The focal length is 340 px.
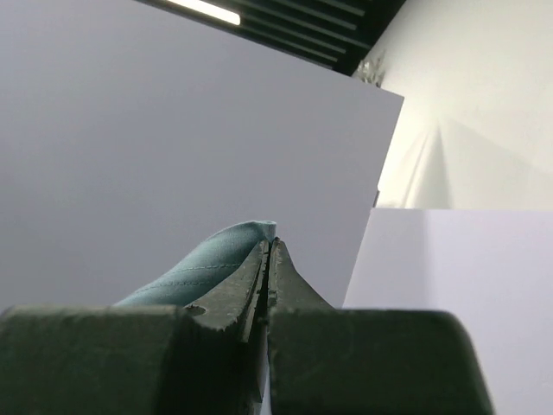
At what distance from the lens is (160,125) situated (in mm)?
848

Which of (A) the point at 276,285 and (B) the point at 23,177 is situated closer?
(A) the point at 276,285

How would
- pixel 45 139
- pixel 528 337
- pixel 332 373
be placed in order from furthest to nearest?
pixel 45 139 > pixel 528 337 > pixel 332 373

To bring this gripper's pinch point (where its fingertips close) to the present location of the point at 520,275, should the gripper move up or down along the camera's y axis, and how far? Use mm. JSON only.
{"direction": "down", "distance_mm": 71}

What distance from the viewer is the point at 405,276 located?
672 millimetres

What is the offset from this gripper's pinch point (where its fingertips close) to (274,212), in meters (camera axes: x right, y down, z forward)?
(-0.018, -0.002, 0.734)

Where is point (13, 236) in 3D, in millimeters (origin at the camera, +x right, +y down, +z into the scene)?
(-670, 76, 834)

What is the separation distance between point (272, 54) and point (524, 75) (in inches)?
21.96

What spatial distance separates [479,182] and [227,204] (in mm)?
570

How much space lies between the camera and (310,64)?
0.87 m

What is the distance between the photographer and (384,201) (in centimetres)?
109.5

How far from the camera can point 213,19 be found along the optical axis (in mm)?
2477

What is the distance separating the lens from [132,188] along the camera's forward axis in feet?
2.79

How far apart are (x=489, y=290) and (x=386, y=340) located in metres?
0.52

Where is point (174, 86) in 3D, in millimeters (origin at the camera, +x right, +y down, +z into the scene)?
(-271, -300, 848)

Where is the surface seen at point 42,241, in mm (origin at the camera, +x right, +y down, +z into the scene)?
(-601, 89, 840)

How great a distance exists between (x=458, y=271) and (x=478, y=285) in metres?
0.05

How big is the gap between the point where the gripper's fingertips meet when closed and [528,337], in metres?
0.40

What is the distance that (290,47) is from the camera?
255.9 centimetres

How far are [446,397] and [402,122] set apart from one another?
4.183 feet

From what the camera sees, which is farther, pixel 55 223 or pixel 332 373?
pixel 55 223

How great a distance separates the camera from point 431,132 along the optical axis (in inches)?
37.38

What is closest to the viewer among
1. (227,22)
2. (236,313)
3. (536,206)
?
(236,313)

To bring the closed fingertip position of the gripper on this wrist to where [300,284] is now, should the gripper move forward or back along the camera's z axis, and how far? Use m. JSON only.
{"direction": "back", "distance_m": 0.054}

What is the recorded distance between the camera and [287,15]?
221.8 centimetres

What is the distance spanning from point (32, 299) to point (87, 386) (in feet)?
3.43
